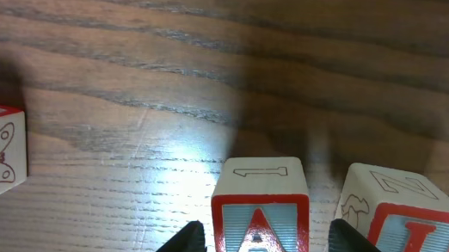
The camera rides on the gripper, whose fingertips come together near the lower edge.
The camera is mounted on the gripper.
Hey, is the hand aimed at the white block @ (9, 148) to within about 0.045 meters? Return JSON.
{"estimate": false}
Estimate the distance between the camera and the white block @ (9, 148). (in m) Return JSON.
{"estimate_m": 0.103}
